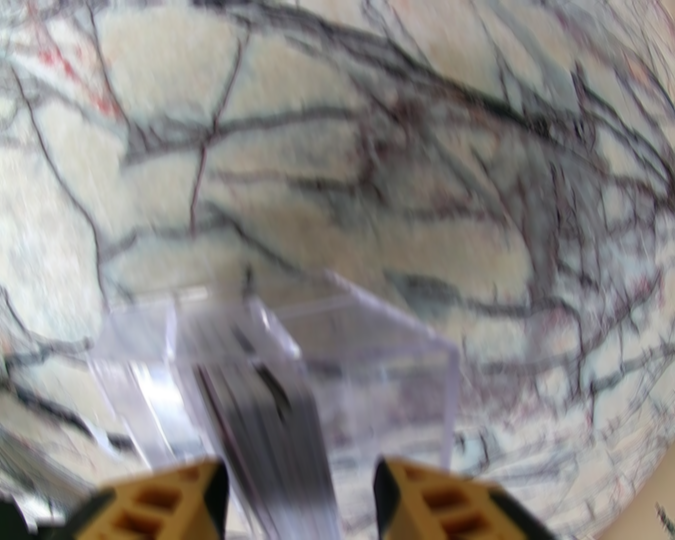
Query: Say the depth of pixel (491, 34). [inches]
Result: 4.1 in
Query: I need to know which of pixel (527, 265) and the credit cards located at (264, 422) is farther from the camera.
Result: pixel (527, 265)
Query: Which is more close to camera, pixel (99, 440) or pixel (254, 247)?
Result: pixel (254, 247)
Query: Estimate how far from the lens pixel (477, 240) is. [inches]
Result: 5.0 in
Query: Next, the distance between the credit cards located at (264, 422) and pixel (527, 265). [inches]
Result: 4.8 in
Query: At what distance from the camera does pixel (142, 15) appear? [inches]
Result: 4.0 in
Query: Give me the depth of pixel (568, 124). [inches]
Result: 4.4 in
